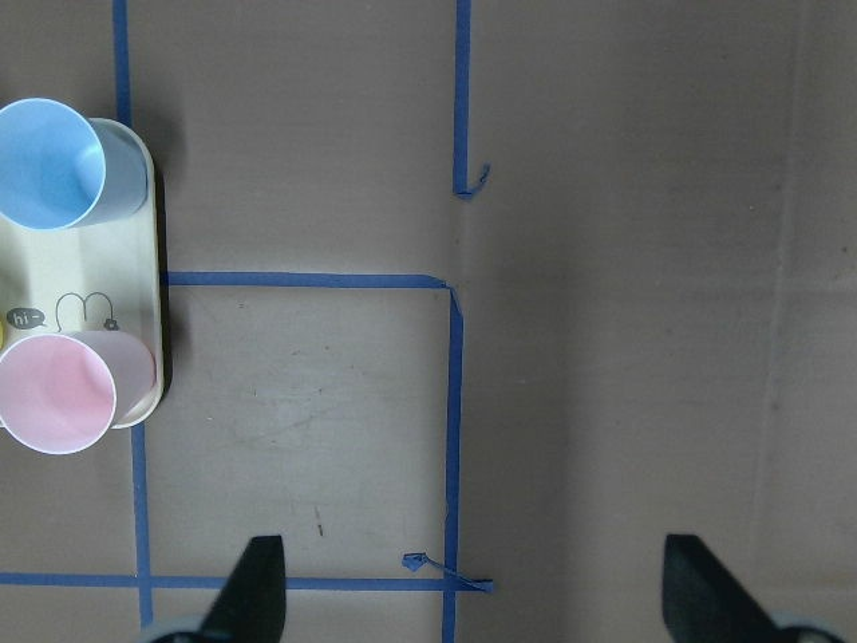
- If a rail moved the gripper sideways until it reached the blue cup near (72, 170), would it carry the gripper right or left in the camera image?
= left
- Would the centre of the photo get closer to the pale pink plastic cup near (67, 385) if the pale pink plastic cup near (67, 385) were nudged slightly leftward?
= no
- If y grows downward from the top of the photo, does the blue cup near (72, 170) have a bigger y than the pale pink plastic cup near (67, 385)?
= no
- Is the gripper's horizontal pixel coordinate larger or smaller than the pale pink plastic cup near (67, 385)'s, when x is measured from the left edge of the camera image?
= larger
